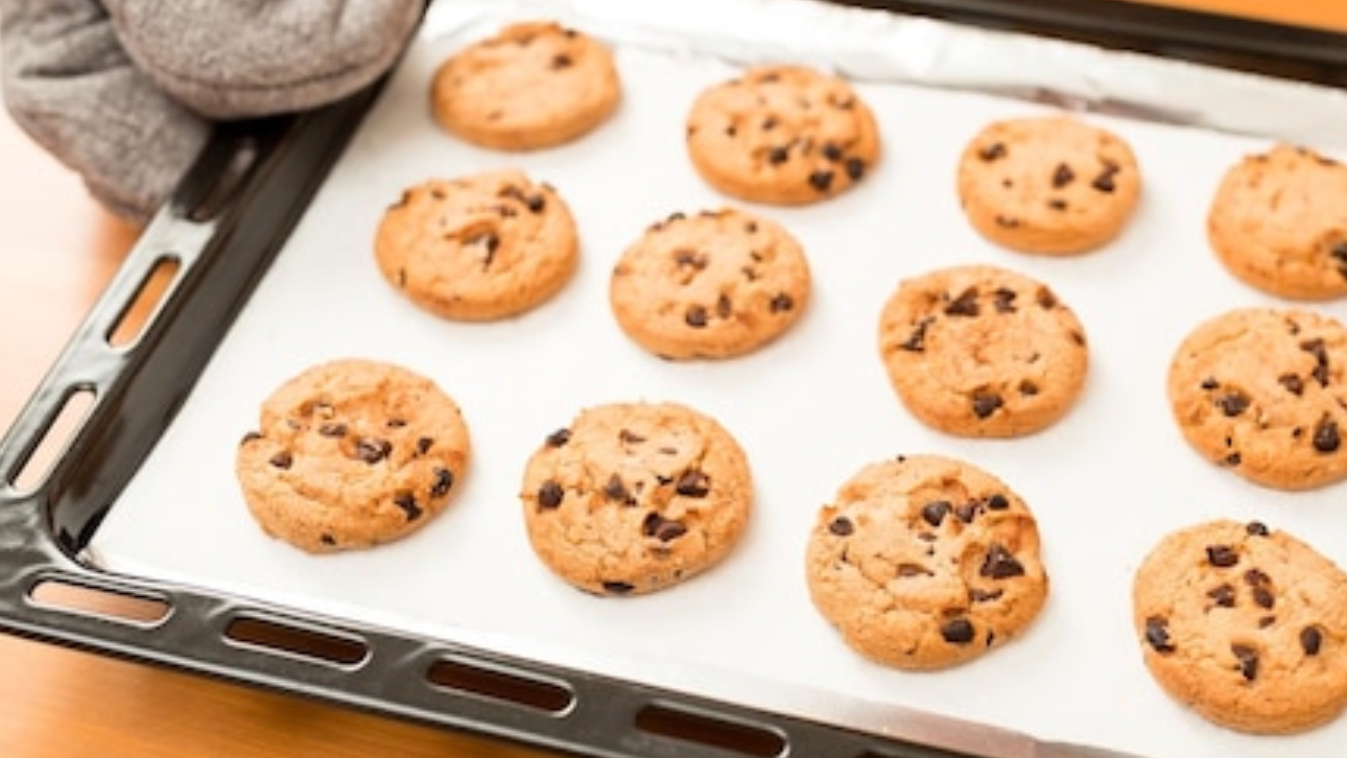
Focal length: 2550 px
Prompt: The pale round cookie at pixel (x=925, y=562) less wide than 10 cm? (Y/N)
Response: Y

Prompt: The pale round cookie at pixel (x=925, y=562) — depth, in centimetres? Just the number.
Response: 70.3

